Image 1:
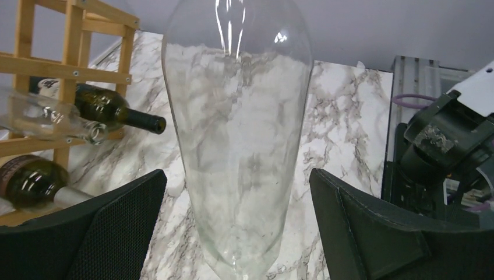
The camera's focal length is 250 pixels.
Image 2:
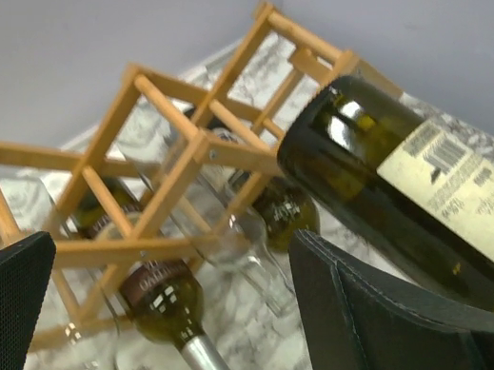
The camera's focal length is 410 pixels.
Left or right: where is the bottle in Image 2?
Right
